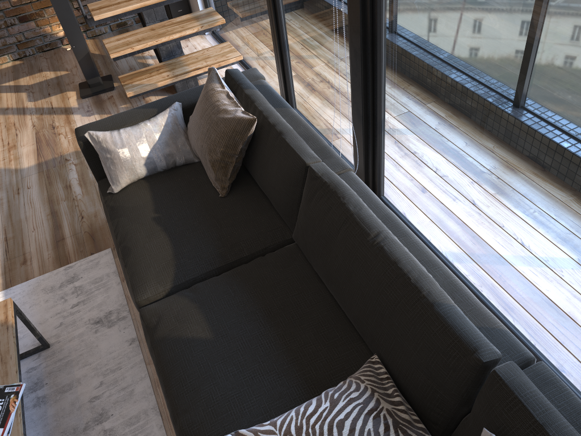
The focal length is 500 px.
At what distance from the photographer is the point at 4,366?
1.80 metres

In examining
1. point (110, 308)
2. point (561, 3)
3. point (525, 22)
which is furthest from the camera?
point (110, 308)

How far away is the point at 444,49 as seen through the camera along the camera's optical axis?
1726 mm

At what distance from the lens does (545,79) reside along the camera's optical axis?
1.38m

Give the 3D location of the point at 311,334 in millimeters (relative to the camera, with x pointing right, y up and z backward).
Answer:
(73, -370, -1718)

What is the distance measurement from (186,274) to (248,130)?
65 cm

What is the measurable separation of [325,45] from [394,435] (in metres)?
1.92

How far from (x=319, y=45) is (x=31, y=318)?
6.47 ft

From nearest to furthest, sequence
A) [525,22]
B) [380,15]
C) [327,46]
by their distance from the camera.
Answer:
[525,22]
[380,15]
[327,46]

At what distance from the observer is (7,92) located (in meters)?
4.16

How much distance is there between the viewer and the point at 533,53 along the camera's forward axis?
54.7 inches

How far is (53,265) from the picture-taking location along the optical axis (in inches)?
104

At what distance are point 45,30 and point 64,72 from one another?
1.98ft

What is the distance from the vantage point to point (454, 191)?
2006mm

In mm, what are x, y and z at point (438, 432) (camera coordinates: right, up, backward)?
(415, -581, -1413)

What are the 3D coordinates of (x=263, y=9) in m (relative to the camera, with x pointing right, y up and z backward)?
(-0.17, 1.34, -3.12)

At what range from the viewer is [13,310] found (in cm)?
201

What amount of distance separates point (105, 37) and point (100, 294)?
10.6ft

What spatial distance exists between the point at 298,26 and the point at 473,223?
1.52m

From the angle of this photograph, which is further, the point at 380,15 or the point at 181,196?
the point at 181,196

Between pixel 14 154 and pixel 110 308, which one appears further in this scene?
pixel 14 154

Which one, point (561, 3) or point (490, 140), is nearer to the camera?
point (561, 3)

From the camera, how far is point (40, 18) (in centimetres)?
449
